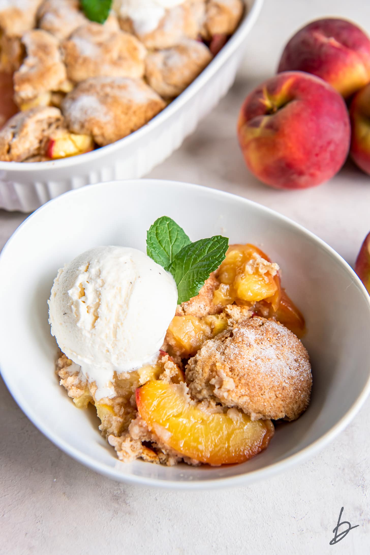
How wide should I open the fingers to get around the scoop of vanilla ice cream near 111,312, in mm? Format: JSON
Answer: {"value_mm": 56}
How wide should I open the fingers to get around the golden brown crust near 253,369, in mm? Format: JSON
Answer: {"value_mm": 57}
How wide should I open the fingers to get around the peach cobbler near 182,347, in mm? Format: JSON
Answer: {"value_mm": 111}
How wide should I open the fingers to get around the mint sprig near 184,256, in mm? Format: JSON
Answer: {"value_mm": 37}
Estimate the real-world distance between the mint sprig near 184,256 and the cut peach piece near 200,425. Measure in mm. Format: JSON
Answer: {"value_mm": 87}
